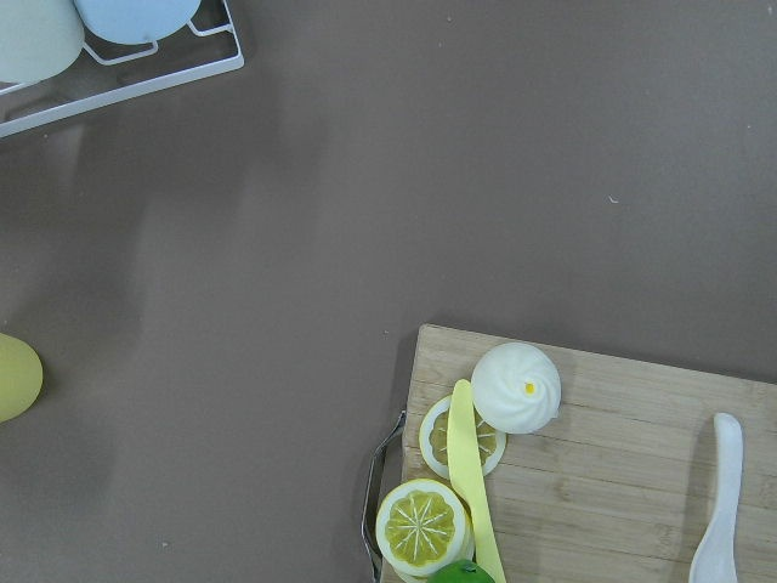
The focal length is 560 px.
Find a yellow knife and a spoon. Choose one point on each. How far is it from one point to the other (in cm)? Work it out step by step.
Yellow knife: at (468, 482), depth ≈ 37.1 cm
Spoon: at (713, 565), depth ≈ 37.2 cm
Difference in the image plane ≈ 17.2 cm
Depth difference = 37.2 − 37.1 = 0.1 cm
Distance = √(difference in the image plane² + depth difference²) = √(17.2² + 0.1²) = 17.2 cm
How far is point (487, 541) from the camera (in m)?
0.367
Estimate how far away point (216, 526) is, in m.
0.380
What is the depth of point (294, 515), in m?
0.384
